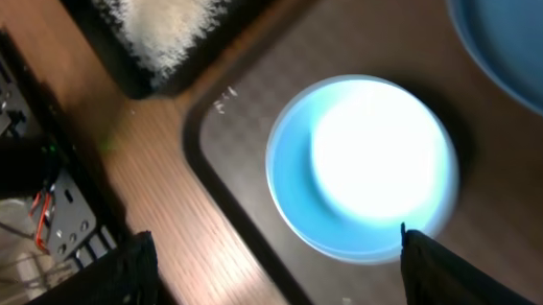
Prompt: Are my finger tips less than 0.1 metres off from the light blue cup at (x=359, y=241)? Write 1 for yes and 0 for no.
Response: 0

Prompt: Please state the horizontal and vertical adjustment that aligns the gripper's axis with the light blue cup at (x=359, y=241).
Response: right: 0.061 metres, then down: 0.095 metres

